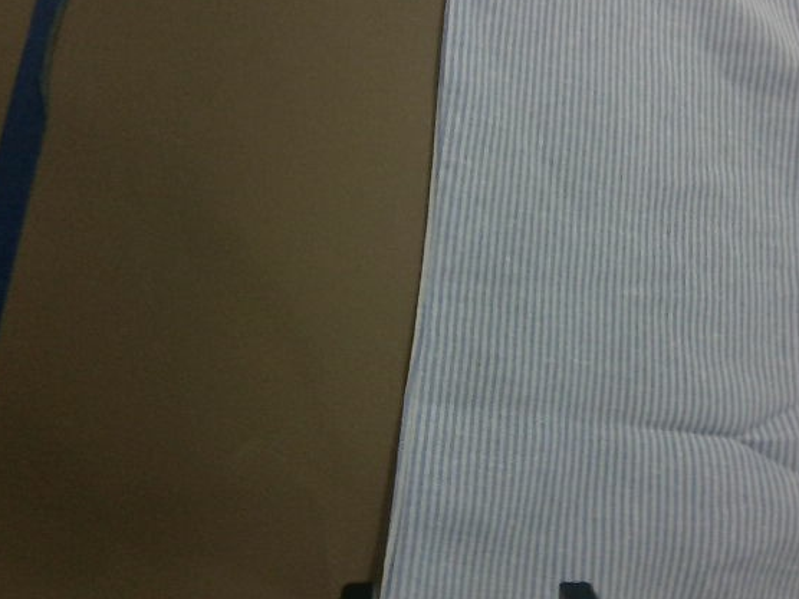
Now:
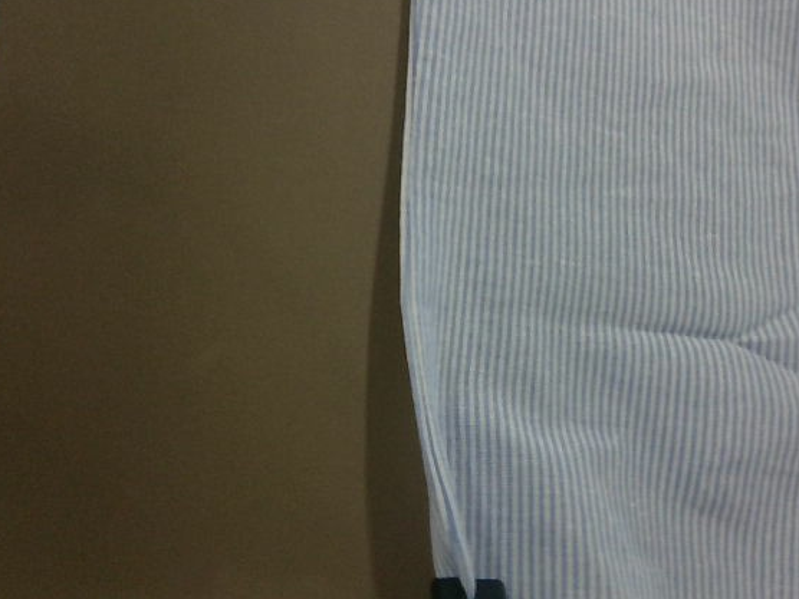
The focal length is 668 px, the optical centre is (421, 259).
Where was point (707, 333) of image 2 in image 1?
[712, 432]
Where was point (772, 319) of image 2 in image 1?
[773, 418]
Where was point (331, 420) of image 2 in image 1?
[352, 515]
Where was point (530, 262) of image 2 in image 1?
[547, 359]
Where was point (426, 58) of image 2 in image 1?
[451, 158]
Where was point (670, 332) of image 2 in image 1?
[677, 430]
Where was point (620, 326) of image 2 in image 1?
[630, 424]
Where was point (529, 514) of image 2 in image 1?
out of view
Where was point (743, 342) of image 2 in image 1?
[746, 441]
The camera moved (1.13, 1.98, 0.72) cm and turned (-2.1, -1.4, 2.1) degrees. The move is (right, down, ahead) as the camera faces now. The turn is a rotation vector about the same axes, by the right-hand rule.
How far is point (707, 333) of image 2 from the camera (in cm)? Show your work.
In image 1: (712, 432)
Lens distortion: small
With the camera's turn undone = (712, 432) rotated by (2.1, 1.4, -2.1) degrees = (735, 397)
Parallax in y = 397 - 333 = 64 px
Pixels from centre = 397 - 259 = 138 px
Depth = (focal length * move down - pixels from centre * move ahead) / parallax = (668 * 1.98 - 138 * 0.72) / 64 = (1322.64 - 99.36) / 64 = 1223.28 / 64 = 19.1 cm
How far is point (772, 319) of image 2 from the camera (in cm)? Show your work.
In image 1: (773, 418)
Lens distortion: small
With the camera's turn undone = (773, 418) rotated by (2.1, 1.4, -2.1) degrees = (797, 381)
Parallax in y = 381 - 319 = 62 px
Pixels from centre = 381 - 259 = 122 px
Depth = (focal length * move down - pixels from centre * move ahead) / parallax = (668 * 1.98 - 122 * 0.72) / 62 = (1322.64 - 87.84) / 62 = 1234.8 / 62 = 19.9 cm
